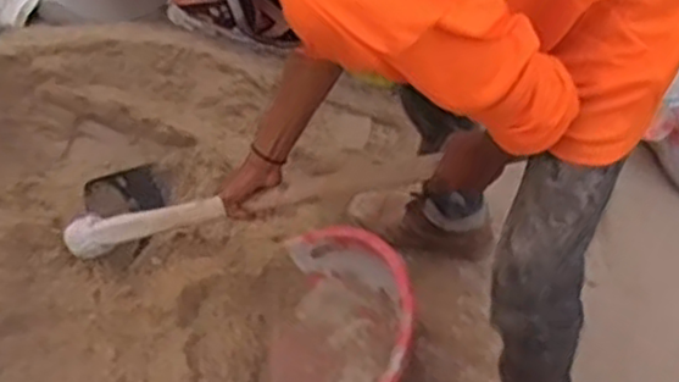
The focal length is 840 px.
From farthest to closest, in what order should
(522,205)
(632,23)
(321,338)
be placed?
(321,338), (522,205), (632,23)

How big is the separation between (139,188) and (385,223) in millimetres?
469

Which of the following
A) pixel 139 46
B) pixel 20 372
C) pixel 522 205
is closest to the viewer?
pixel 522 205

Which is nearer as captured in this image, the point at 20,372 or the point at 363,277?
the point at 20,372

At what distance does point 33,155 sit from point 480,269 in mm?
873

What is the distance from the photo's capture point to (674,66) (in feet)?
2.743

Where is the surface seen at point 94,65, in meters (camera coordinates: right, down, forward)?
(-0.482, -0.248, 1.741)

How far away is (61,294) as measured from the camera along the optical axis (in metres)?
1.482

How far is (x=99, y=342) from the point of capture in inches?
58.20

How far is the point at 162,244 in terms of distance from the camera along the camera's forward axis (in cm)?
159.0

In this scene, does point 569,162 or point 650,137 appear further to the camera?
point 650,137

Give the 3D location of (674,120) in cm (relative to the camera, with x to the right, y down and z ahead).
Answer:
(66.0, -14.0, 159.9)

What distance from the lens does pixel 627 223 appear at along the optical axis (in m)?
1.579

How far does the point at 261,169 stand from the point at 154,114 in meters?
0.564

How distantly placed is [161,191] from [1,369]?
1.368 ft

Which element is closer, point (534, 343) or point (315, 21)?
point (315, 21)

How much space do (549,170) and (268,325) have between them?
0.791 m

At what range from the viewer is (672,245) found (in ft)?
5.089

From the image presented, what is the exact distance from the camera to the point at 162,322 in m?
1.517

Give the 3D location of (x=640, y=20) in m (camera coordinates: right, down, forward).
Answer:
(0.307, -0.174, 0.835)

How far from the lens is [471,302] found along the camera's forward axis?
154.3cm

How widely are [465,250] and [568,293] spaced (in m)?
0.572

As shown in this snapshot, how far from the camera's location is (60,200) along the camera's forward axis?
164.2 centimetres
